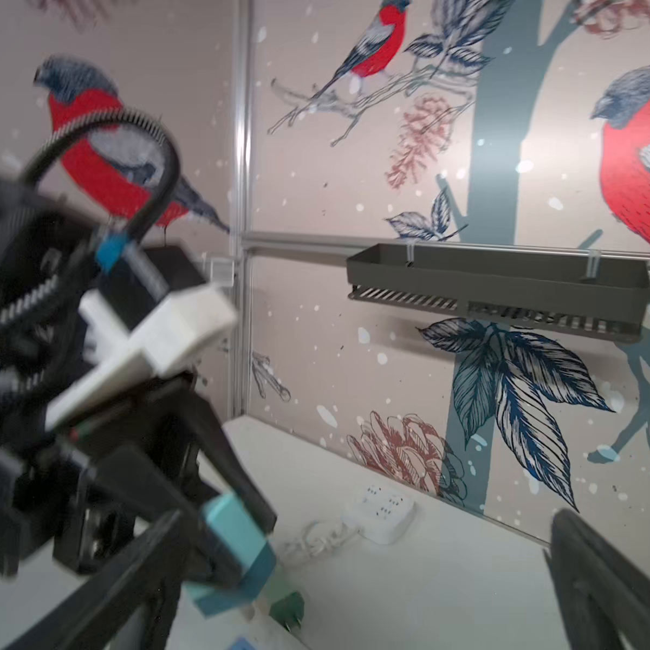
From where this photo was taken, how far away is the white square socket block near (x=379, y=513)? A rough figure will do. roughly 22 in
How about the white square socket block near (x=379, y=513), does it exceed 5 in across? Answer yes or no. no
